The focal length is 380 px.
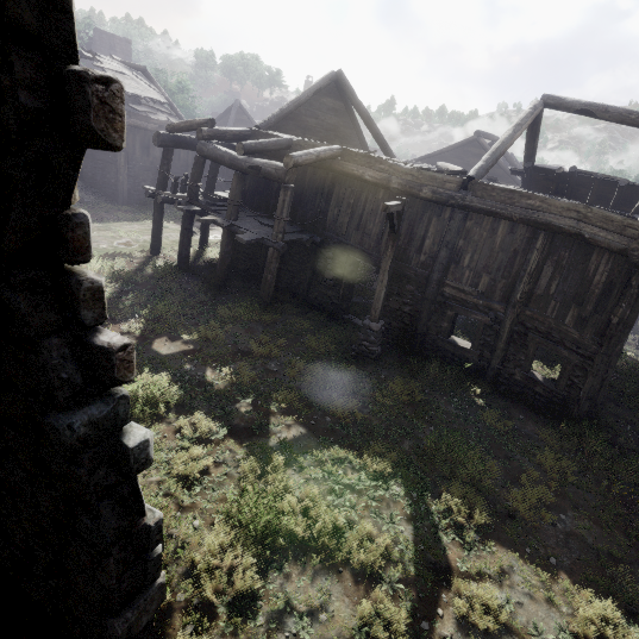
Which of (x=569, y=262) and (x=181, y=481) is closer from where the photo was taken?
(x=181, y=481)

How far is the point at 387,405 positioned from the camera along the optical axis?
9546 millimetres

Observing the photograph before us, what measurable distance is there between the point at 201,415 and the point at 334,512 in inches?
135

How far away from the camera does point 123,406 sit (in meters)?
3.06

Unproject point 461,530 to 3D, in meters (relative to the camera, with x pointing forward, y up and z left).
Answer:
(6.50, -3.64, -2.46)

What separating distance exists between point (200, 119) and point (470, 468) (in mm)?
14194

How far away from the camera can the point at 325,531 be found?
19.6 feet

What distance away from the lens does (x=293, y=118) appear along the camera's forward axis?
1697 centimetres

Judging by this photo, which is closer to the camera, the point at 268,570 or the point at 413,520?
the point at 268,570

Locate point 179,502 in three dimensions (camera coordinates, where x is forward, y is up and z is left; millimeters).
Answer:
(6204, -2902, 2211)

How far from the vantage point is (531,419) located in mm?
10003

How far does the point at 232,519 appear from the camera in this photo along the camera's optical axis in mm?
5851

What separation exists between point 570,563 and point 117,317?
1228 centimetres

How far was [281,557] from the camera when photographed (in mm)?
5700

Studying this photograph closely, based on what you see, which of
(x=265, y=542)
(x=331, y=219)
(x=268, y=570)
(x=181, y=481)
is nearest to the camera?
(x=268, y=570)

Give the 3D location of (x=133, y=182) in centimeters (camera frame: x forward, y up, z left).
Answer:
(2499, 878, 1181)

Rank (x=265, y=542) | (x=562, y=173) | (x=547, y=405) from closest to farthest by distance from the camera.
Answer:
(x=265, y=542) → (x=547, y=405) → (x=562, y=173)

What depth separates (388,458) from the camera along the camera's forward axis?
7.81 metres

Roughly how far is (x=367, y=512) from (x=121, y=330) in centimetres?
832

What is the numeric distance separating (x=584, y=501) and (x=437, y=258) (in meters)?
7.09

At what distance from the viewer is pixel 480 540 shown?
640cm

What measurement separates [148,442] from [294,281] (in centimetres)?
1238

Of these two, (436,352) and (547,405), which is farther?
(436,352)
